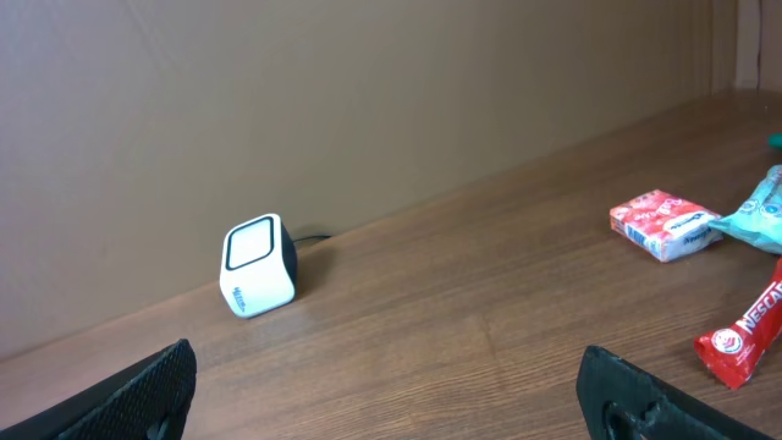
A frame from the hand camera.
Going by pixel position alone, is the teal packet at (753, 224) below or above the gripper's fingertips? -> above
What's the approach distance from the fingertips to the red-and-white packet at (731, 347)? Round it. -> 12 centimeters
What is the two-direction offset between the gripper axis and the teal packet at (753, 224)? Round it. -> right by 27 centimeters and down by 5 centimeters
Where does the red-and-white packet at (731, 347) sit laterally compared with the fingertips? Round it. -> right by 21 centimeters
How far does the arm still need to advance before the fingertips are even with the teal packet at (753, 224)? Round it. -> 20 centimeters
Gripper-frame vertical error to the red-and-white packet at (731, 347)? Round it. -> down by 10 centimeters
